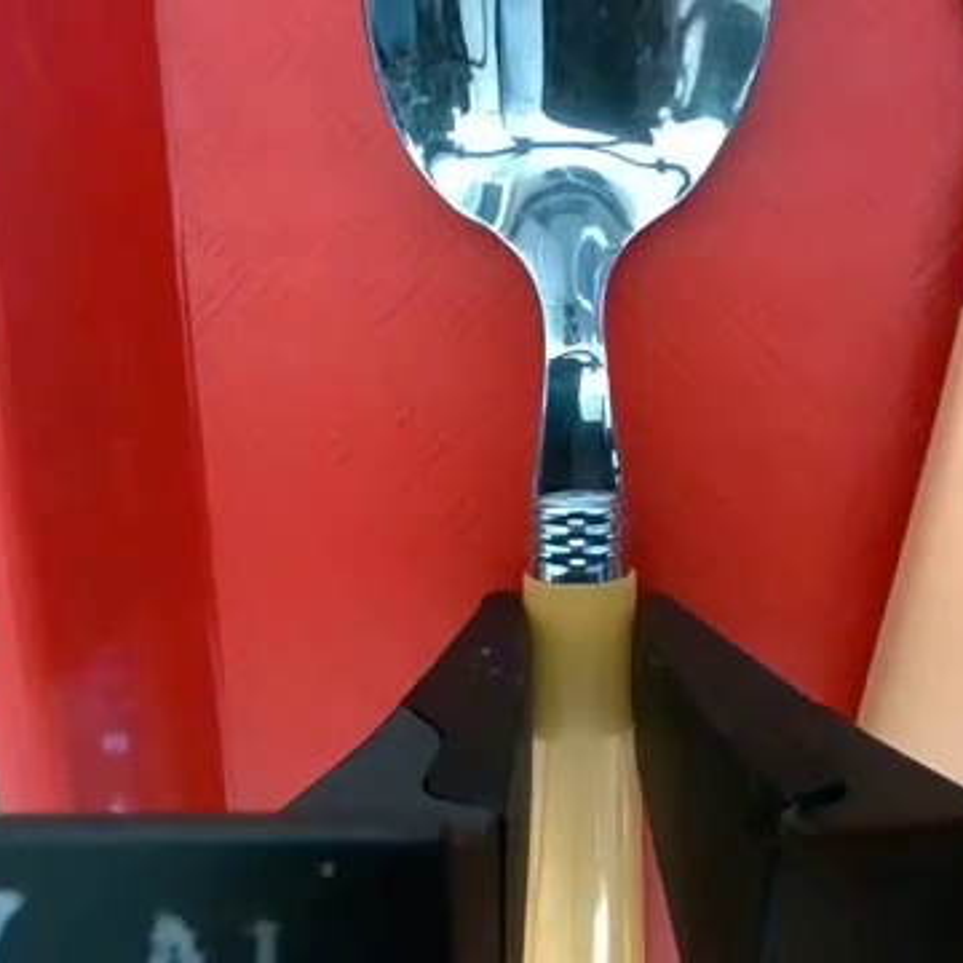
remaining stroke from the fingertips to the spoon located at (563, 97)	12 millimeters
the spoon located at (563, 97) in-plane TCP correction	left: 2 millimeters, then up: 64 millimeters
